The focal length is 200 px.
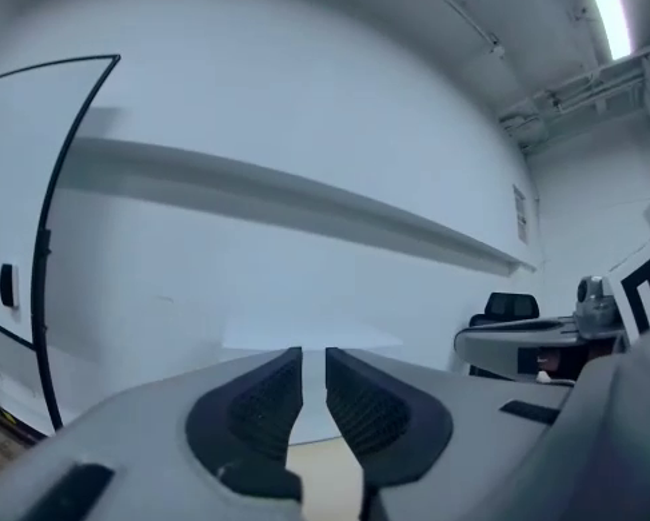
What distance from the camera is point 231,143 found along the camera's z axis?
21.50 inches

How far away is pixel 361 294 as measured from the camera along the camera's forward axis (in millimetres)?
916

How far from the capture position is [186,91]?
470 millimetres

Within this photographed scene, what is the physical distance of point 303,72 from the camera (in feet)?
2.12

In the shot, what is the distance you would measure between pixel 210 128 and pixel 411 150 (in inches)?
34.75

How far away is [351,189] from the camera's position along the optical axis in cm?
72.2

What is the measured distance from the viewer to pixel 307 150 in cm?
65.2

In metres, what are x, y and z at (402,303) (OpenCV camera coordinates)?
(0.404, 0.228, 1.017)

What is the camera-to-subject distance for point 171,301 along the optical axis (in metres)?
0.60

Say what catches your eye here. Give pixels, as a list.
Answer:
- black-framed board [3, 191]

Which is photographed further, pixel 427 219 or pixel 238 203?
pixel 427 219

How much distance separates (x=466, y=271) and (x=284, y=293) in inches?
49.90

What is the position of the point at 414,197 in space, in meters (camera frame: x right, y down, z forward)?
(0.413, -0.287, 0.862)

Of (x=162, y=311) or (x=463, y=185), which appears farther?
(x=463, y=185)

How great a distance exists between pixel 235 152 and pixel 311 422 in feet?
2.51

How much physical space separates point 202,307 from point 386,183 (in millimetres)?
871

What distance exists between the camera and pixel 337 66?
71.3 cm

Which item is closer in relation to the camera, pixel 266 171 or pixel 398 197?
pixel 266 171
